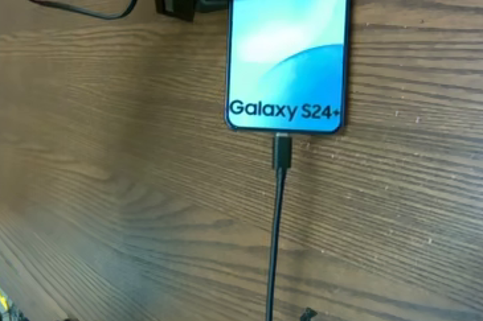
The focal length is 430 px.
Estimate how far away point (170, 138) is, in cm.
41.0
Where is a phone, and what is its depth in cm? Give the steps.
Position in the image: (287, 52)
Opposite edges: (229, 42), (347, 46)
Size in pixels = √((347 - 229)² + (46 - 42)²) = 118 px
Physical size ≈ 7.6 cm
Distance = focal length × physical size / size in pixels = 430 × 7.6 / 118 = 27.7 cm
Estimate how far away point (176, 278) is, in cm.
40.3
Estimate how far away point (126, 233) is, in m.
0.462
